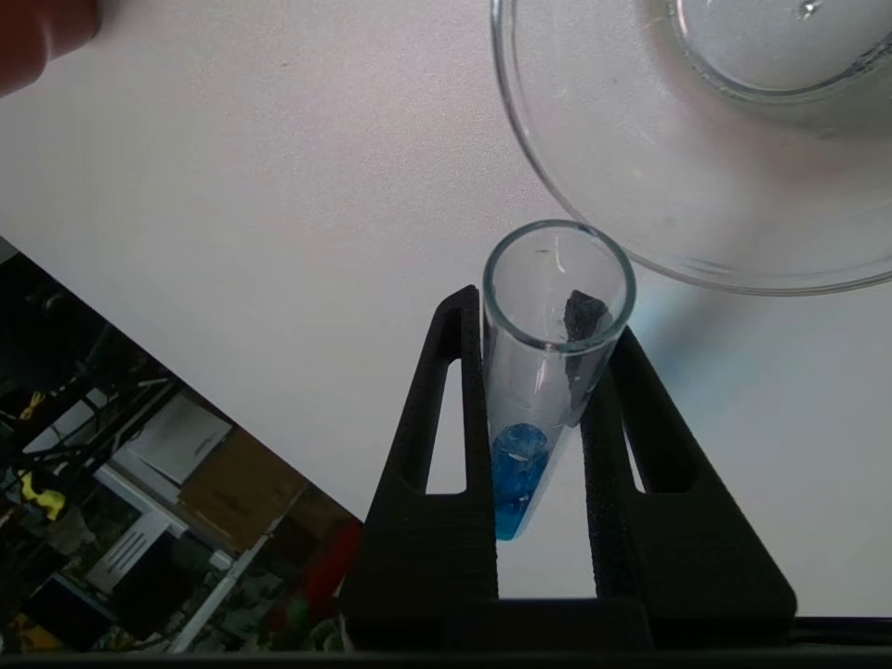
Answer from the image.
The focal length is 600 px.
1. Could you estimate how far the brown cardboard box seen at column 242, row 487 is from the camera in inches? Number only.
90.8
